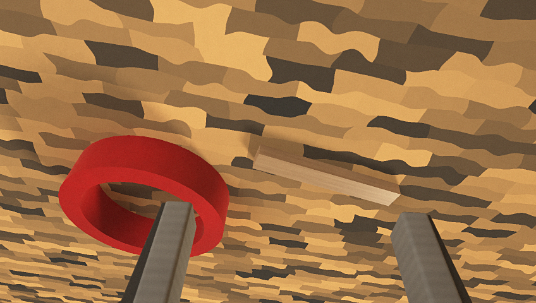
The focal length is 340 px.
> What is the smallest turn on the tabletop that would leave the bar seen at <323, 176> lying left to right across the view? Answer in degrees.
about 18°
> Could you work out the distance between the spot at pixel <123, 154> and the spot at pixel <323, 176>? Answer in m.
about 0.11 m
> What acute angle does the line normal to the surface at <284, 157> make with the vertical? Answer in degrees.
about 89°
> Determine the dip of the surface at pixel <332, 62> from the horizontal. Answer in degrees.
about 0°
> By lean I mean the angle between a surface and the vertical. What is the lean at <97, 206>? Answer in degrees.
about 0°
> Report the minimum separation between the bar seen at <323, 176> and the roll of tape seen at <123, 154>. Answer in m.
about 0.03 m
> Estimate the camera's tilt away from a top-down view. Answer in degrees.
about 46°
